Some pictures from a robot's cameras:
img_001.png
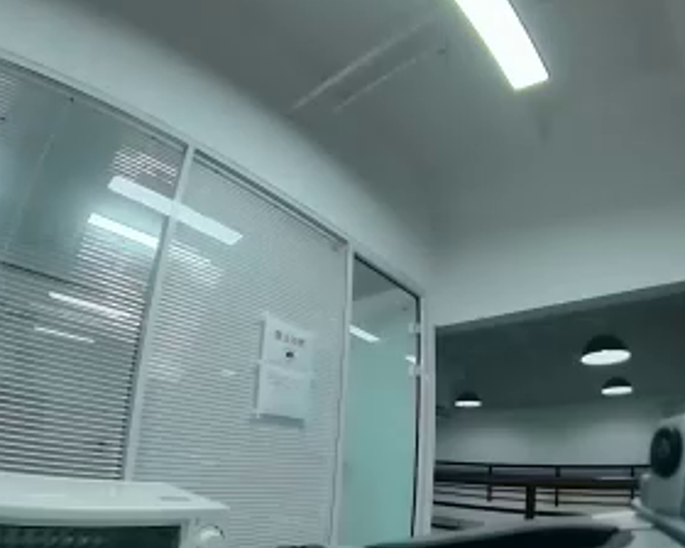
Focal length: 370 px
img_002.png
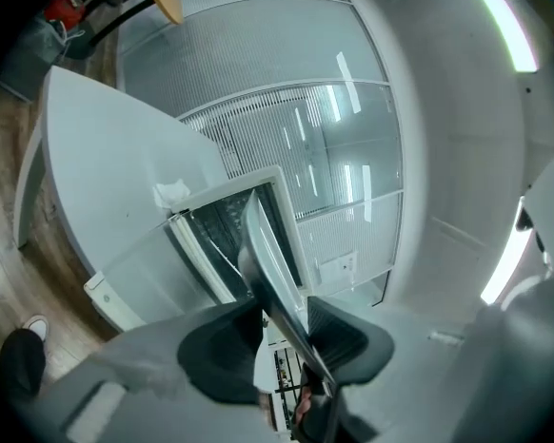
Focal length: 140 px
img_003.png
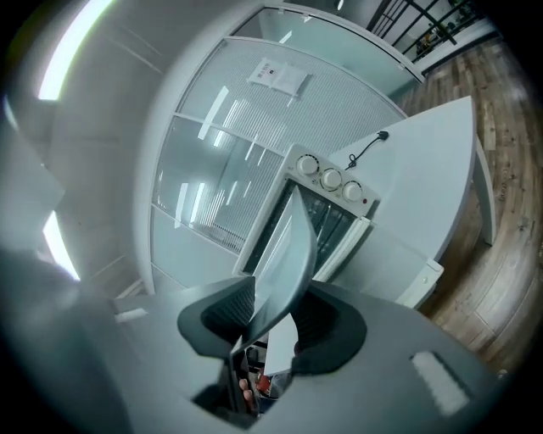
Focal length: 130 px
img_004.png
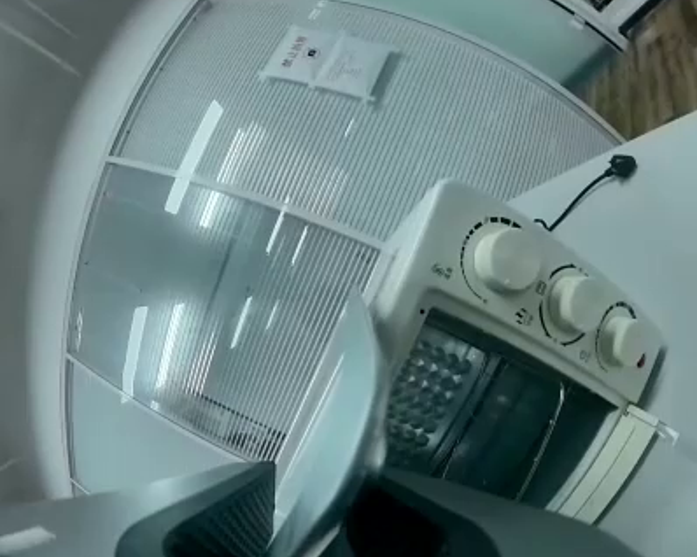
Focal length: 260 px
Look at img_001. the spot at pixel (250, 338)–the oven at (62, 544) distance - 1.15 metres.
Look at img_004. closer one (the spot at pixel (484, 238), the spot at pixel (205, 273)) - The spot at pixel (484, 238).
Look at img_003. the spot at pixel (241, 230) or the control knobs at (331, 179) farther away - The spot at pixel (241, 230).
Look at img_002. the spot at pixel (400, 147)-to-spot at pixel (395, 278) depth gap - 0.64 metres.
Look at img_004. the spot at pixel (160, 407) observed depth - 0.94 metres.
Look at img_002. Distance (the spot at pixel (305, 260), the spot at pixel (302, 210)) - 0.85 metres.
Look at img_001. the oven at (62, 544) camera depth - 0.42 metres.
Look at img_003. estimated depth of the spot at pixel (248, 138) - 0.98 metres.
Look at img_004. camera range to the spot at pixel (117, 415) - 0.91 metres.
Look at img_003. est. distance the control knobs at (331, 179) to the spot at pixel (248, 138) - 0.98 metres.
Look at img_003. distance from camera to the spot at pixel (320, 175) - 0.27 metres.
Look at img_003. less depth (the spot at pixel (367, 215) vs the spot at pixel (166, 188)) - The spot at pixel (367, 215).
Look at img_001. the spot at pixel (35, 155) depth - 1.08 metres.
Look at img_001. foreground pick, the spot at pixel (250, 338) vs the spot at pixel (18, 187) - The spot at pixel (18, 187).
